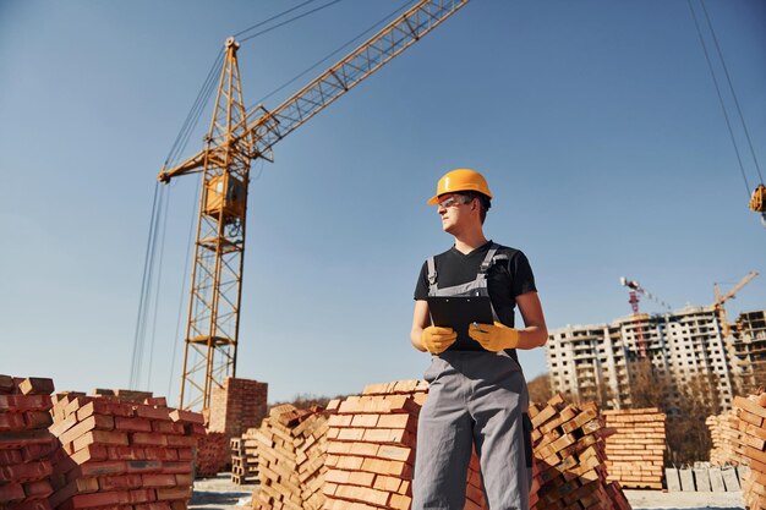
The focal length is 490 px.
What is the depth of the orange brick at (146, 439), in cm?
332.6
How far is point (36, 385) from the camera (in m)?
2.672
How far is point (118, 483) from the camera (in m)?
3.045
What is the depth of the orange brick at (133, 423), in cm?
322.7
